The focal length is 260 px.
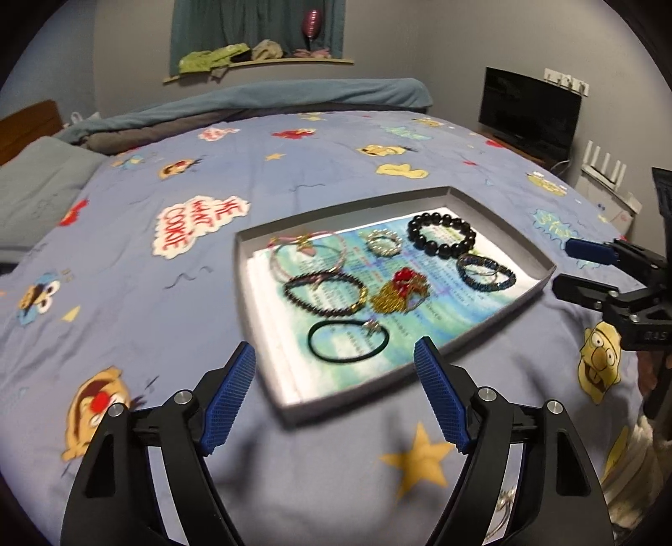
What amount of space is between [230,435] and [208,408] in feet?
0.314

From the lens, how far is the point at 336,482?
0.392ft

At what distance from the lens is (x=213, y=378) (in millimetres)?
83

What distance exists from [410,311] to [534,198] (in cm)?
44.9

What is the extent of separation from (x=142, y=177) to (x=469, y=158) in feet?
2.752

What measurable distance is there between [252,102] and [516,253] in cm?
108.6

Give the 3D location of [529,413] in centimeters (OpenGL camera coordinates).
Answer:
(7.0, -4.9, -6.4)

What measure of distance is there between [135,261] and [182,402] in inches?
11.55

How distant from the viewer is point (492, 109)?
121.1 centimetres

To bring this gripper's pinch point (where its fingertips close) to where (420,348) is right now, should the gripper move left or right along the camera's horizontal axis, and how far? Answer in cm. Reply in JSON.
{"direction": "right", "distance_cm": 3.8}

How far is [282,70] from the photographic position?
1613 mm

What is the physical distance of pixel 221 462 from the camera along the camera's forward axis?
0.121 meters

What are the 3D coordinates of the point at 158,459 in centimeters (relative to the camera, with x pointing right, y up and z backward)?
(-12.1, -12.4, -11.2)

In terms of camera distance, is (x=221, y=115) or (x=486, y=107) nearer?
(x=221, y=115)

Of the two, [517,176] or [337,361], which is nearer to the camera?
[337,361]

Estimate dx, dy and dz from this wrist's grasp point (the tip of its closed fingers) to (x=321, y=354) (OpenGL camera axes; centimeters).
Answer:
(-1.1, -2.2, -5.5)

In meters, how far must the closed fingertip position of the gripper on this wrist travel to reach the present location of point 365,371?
0.058

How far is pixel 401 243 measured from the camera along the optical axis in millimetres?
284

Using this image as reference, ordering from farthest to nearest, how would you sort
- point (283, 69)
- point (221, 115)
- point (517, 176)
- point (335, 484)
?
point (283, 69)
point (221, 115)
point (517, 176)
point (335, 484)

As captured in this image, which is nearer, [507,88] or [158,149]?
[158,149]

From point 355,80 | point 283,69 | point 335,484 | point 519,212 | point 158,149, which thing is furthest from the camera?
point 283,69

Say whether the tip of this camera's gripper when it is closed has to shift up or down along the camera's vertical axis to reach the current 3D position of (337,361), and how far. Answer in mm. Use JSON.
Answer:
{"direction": "down", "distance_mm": 26}

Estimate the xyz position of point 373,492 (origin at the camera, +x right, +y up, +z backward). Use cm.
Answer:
(2.3, -12.9, -11.6)

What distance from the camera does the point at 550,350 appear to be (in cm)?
17.3

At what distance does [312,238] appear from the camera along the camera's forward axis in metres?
0.289

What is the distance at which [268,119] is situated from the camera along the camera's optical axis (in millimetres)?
836

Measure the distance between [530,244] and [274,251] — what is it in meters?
0.293
